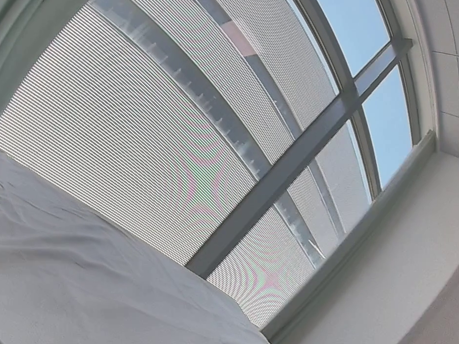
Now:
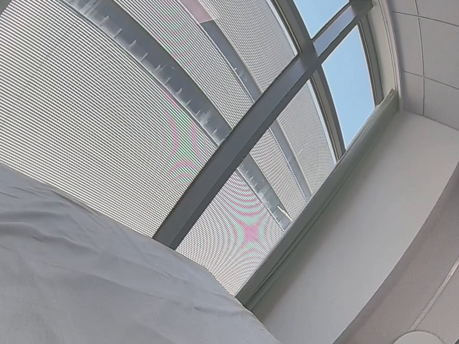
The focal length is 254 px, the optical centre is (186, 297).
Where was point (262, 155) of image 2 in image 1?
[298, 191]
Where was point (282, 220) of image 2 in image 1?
[314, 257]
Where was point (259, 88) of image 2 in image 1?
[300, 125]
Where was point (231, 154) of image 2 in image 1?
[269, 190]
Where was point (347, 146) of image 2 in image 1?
[384, 186]
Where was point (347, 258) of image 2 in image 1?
[377, 300]
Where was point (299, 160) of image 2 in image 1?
[335, 199]
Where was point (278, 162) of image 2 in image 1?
[314, 199]
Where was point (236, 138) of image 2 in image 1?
[275, 174]
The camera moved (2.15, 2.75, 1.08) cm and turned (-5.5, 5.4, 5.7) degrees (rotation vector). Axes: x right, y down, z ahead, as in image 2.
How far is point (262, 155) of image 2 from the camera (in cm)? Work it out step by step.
Match in image 1: (298, 191)
Lens distortion: too large to triangulate
Depth by eye ~ 151.2 cm
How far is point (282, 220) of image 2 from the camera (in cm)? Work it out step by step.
Match in image 1: (314, 257)
Lens distortion: too large to triangulate
Depth by eye ~ 203.6 cm
